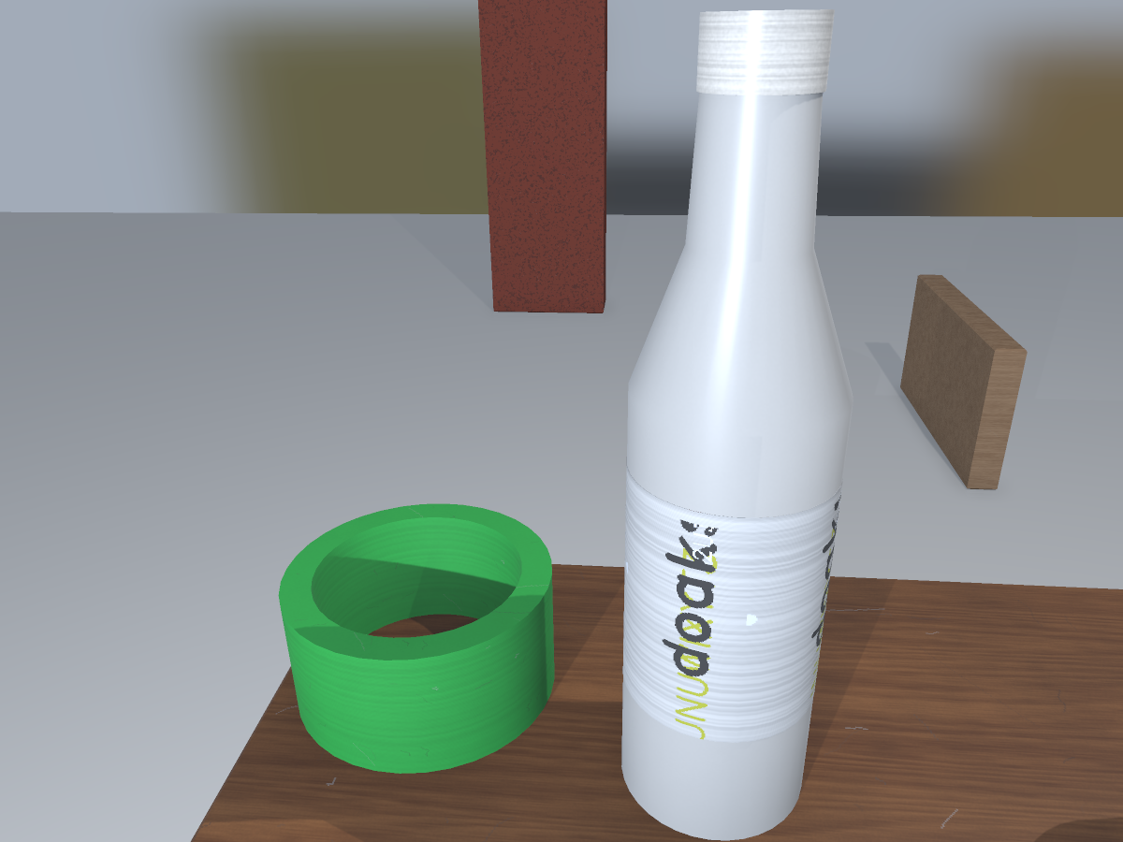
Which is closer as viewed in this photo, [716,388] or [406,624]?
[716,388]

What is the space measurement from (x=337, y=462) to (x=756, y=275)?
1905mm

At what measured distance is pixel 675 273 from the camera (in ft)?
0.732

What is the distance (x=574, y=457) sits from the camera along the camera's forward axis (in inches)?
79.82

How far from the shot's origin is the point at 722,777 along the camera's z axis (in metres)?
0.256

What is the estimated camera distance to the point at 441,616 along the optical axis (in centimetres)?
37.0

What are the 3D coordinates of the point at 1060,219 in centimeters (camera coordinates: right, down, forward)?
(247.3, -99.9, 430.3)

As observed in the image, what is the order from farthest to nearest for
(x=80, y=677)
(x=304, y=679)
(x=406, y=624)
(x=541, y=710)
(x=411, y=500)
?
(x=411, y=500) > (x=80, y=677) > (x=406, y=624) > (x=541, y=710) > (x=304, y=679)

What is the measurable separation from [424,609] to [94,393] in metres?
2.413

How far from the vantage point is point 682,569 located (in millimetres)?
231

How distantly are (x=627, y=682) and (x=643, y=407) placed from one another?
0.096 meters

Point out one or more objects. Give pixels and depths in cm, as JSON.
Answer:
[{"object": "bottle", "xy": [736, 450], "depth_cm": 21.2}]

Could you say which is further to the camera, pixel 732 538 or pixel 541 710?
pixel 541 710

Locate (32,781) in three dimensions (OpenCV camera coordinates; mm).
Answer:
(-715, 488, 1174)

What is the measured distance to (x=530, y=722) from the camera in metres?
0.311

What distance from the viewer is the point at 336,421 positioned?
223.2cm

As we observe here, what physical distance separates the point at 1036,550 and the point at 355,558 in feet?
5.376

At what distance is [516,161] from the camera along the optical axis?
283.7 cm
